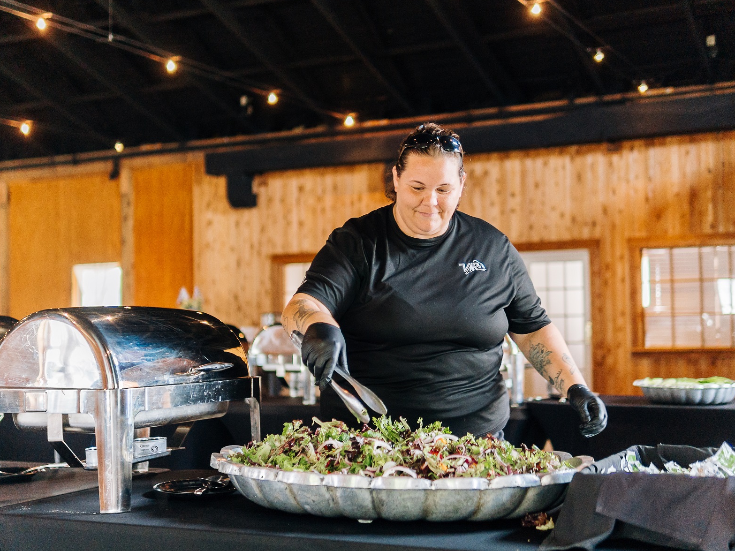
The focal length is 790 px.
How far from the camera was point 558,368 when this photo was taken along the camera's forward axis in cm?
183

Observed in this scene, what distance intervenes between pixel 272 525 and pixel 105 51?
8.04 meters

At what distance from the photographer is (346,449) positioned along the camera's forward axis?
1325mm

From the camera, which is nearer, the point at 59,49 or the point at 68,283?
the point at 59,49

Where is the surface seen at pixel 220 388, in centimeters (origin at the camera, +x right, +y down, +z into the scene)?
(-33, 25, 176)

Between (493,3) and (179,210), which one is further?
(179,210)

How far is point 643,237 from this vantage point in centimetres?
745

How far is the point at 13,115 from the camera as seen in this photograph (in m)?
9.38

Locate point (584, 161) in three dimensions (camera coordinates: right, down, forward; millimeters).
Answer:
(2084, -1096, 7675)

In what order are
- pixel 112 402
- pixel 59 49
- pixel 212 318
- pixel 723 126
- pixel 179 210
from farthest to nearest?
pixel 179 210 > pixel 59 49 > pixel 723 126 > pixel 212 318 > pixel 112 402

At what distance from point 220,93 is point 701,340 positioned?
549 cm

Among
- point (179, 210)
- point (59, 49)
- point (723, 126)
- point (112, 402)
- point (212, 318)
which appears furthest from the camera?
point (179, 210)

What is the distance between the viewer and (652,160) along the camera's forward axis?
24.3ft

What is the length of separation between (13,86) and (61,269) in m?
2.44

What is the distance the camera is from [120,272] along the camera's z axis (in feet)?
32.9

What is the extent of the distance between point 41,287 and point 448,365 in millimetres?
9743

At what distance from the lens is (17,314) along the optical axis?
10551 mm

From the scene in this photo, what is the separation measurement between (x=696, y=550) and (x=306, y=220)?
312 inches

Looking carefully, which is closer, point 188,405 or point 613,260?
point 188,405

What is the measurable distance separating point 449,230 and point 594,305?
19.9 feet

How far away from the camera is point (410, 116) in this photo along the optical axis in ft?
27.2

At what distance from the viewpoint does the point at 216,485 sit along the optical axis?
1569mm

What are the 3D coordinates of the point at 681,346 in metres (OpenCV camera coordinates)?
(2.87, 0.65, 7.32)
